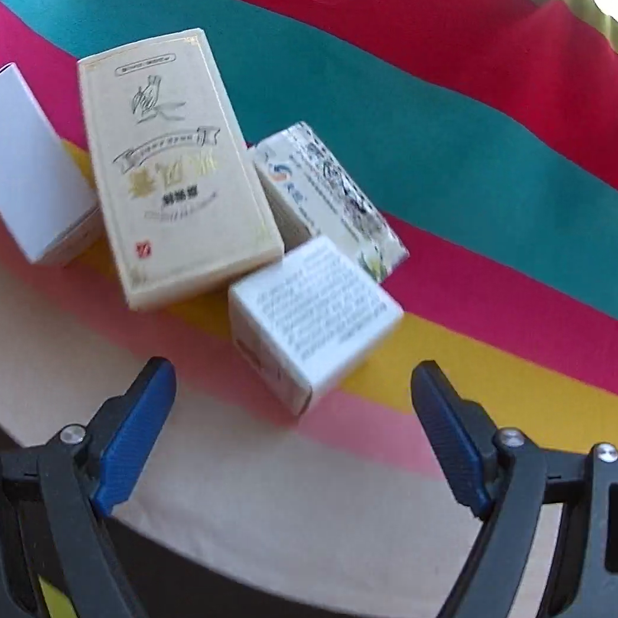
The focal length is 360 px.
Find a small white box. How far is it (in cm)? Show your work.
Location: (310, 315)
Endpoints: (265, 268), (353, 368)
Size in the image = √((353 − 265)² + (368 − 268)²) = 133 px
Real size ≈ 3.8 cm
Depth = focal length × real size / size in the image = 360 × 3.8 / 133 = 10.3 cm
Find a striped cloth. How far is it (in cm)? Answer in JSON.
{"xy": [576, 216], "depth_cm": 12.8}
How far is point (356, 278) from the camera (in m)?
0.108
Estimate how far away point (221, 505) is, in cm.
10.3
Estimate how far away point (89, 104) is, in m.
0.096
